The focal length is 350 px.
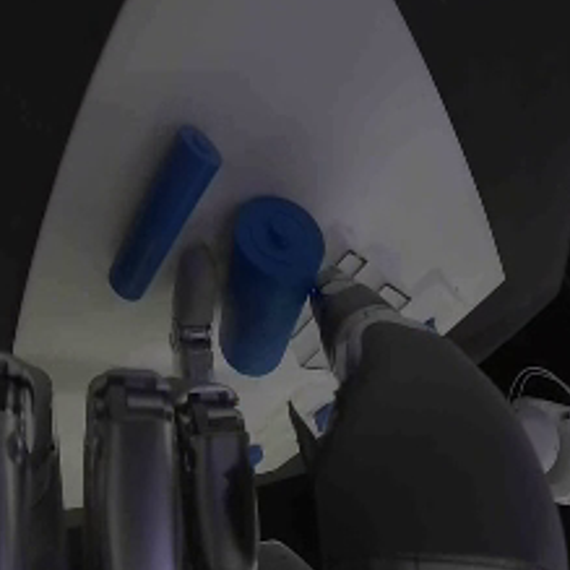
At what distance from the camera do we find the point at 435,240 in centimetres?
21.5

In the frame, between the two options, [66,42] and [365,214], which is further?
[365,214]

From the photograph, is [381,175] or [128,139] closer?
[128,139]

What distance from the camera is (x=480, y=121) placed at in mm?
158

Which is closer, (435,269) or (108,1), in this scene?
(108,1)

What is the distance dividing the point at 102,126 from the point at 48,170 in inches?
0.83

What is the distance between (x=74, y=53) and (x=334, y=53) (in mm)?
76

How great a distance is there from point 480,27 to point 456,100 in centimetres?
2.8

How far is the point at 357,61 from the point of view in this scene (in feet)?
0.362

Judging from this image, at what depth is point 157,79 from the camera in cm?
8.7

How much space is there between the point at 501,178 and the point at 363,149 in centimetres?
12.7

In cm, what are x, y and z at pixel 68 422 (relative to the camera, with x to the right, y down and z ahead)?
(-12.1, 6.0, 16.6)

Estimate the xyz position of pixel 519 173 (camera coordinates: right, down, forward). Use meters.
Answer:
(0.160, -0.065, 0.210)

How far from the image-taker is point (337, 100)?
118 millimetres

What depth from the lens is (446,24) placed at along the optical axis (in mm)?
115

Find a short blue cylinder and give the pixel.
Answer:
(269, 279)

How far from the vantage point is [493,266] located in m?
0.300

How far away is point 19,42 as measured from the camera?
65 millimetres
